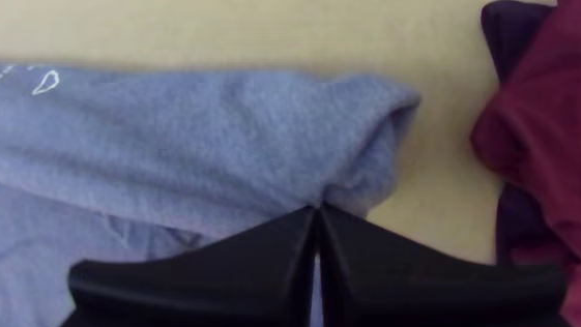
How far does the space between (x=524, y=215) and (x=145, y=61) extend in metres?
0.23

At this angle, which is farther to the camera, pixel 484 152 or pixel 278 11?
pixel 278 11

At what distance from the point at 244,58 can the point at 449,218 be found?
0.14 metres

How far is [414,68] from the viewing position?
0.18 meters

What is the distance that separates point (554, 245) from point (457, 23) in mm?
141

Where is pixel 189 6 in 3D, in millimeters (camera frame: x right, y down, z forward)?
(-61, -90, 188)

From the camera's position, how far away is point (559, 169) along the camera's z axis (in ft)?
0.41

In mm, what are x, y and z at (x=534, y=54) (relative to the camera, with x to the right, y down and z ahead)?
(121, -51, 140)

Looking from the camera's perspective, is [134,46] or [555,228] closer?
[555,228]

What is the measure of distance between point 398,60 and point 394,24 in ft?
0.07

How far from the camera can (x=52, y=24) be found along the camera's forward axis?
0.19 meters

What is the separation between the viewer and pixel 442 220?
7.08 inches

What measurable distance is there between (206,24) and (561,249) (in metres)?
0.23

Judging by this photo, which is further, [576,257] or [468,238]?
[468,238]

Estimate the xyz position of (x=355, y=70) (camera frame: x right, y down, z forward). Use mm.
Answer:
(35, -50, 185)

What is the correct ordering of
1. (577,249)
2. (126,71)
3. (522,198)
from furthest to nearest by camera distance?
1. (126,71)
2. (522,198)
3. (577,249)

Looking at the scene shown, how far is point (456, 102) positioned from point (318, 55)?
82 mm

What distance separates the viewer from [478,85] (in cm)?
18.4

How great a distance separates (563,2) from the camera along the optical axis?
0.439 feet

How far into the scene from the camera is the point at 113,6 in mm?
188

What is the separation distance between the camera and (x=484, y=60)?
185 millimetres

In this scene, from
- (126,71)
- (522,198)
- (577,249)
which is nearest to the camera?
(577,249)

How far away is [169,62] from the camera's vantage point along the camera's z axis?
18.6 cm
